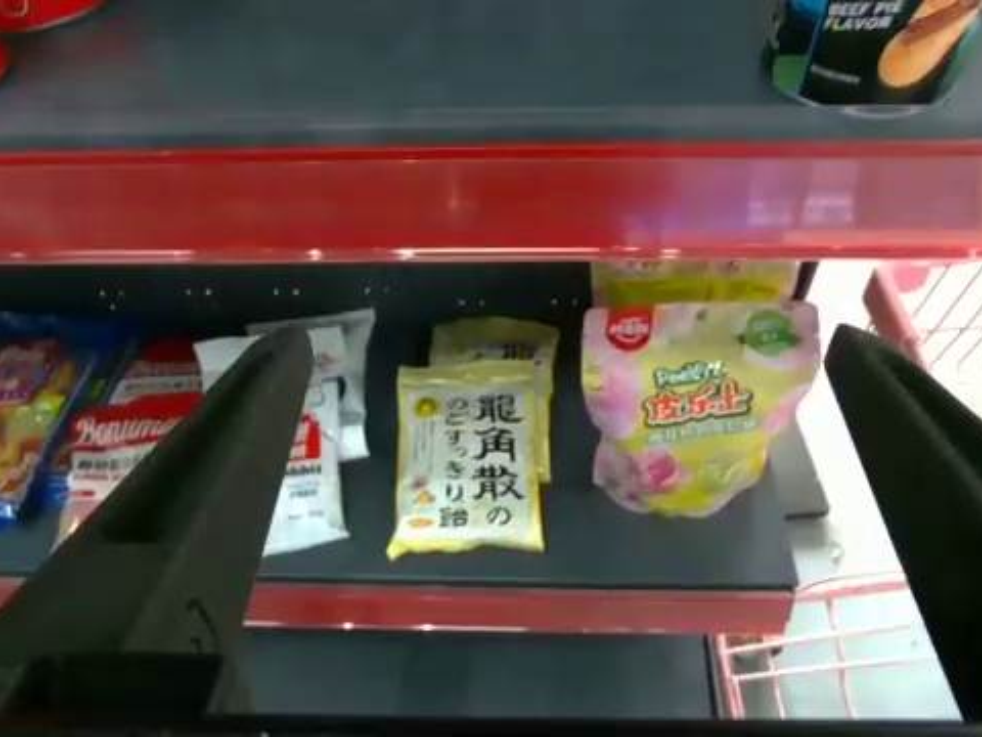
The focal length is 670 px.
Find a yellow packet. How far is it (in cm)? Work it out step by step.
Pixel: (465, 484)
Edge pixels: (398, 461), (533, 456)
Span in the image = √((533 − 398)² + (461 − 456)²) = 135 px
Actual span ≈ 12.1 cm
Distance = focal length × actual span ÷ span in the image = 670 × 12.1 ÷ 135 = 60.1 cm
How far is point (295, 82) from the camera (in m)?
0.242
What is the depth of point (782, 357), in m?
0.480
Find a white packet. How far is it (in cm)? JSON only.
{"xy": [356, 320], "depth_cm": 70.4}
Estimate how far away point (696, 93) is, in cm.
22.4
